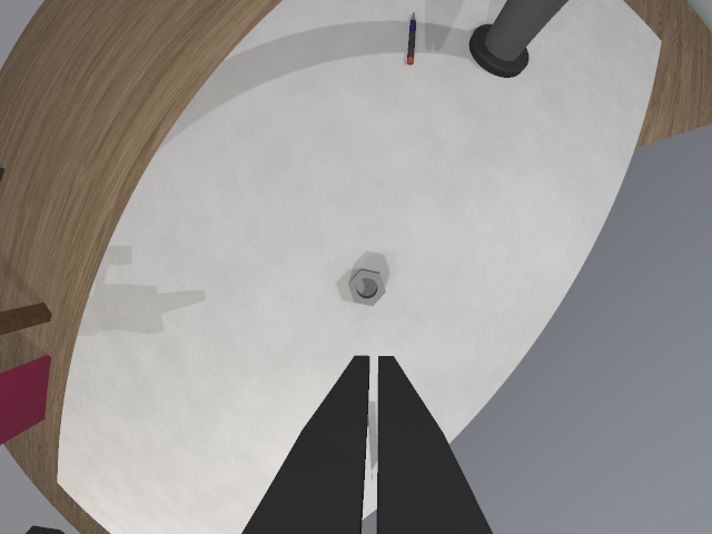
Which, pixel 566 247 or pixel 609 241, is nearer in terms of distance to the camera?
pixel 566 247

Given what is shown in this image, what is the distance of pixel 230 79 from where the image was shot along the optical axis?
0.359 m

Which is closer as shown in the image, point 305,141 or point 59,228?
point 305,141

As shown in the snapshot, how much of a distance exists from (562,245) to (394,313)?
0.255m

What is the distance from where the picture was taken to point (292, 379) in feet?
1.266

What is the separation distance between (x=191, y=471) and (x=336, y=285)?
16.79 inches

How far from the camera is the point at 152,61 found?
120.4 centimetres

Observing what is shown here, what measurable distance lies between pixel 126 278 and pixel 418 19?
0.585 meters

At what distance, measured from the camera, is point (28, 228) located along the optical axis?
129.7cm

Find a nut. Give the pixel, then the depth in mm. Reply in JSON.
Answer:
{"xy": [366, 298], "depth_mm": 355}

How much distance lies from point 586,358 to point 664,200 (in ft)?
1.512

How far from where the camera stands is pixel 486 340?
0.376 metres

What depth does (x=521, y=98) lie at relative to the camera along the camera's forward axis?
350mm

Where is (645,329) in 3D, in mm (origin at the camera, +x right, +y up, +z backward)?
(571, -124, -411)

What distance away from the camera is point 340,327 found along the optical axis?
0.379 m

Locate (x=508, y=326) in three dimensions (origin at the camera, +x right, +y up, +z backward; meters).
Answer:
(0.204, -0.079, -0.373)

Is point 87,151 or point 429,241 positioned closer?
point 429,241

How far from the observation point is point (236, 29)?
3.889 ft

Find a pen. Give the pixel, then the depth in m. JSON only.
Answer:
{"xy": [412, 40], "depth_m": 0.340}
